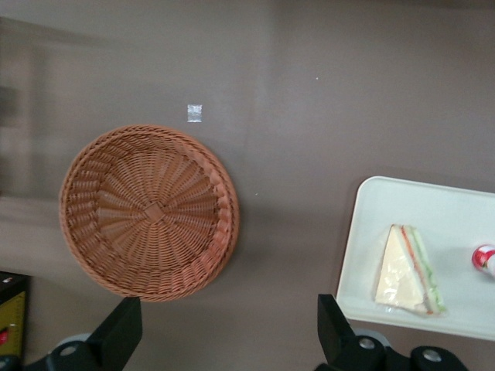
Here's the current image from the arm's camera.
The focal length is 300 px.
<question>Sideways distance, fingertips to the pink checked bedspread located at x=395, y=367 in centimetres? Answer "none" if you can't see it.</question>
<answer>none</answer>
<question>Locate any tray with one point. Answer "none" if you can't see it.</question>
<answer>x=372, y=232</answer>
